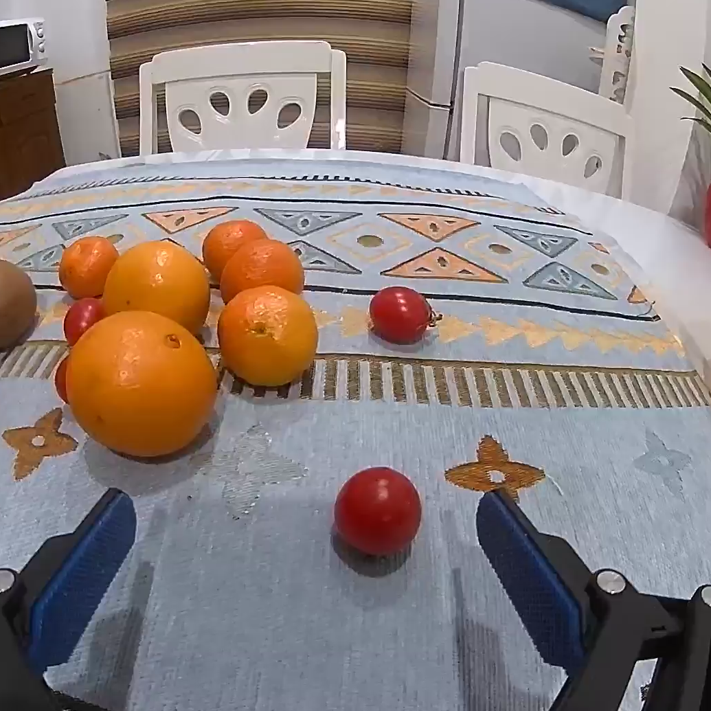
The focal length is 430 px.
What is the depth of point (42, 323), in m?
0.227
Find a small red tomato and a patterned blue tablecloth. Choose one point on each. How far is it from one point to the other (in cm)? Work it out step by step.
Small red tomato: at (377, 510), depth ≈ 12.3 cm
Patterned blue tablecloth: at (442, 609), depth ≈ 11.9 cm
Difference in the image plane ≈ 4.3 cm
Depth difference = 12.3 - 11.9 = 0.4 cm
Straight-line distance = sqrt(difference in the image plane^2 + depth difference^2) = sqrt(4.3^2 + 0.4^2) = 4.3 cm
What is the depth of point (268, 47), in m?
0.561
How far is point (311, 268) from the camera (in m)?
0.266
